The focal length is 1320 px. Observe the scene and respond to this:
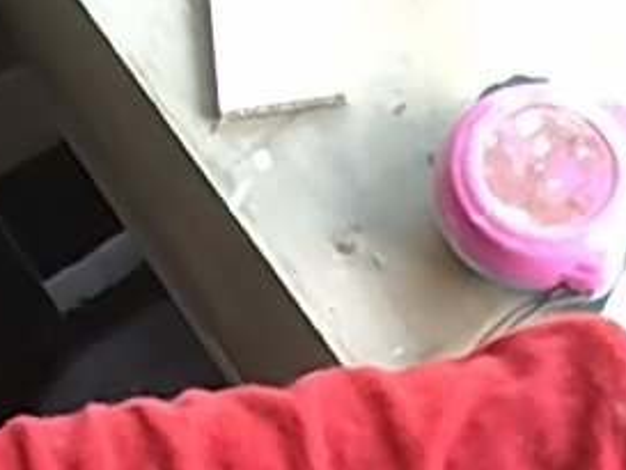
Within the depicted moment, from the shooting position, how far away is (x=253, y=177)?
55.3cm

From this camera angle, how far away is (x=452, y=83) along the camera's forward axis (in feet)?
1.862

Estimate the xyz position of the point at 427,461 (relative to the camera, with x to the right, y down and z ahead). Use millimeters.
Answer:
(25, 49, 290)

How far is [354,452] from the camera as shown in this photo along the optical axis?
0.981 feet

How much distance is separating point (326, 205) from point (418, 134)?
51 millimetres

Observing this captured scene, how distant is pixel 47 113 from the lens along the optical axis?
1.308 meters

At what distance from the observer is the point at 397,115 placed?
55.8 centimetres

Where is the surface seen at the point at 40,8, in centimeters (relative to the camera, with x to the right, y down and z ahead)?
(-23.2, -19.3, 111.0)

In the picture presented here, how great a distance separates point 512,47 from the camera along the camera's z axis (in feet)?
1.904

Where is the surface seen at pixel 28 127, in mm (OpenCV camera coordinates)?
(-286, -109, 1320)

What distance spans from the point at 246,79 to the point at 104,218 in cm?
89.6

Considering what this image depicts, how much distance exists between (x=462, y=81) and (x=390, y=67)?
3.1cm

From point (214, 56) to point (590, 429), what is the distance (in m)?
0.317

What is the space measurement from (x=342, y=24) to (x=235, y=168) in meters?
0.081

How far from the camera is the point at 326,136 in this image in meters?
0.556

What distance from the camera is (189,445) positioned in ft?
0.972

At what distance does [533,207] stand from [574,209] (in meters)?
0.015

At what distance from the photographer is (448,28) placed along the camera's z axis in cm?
57.7
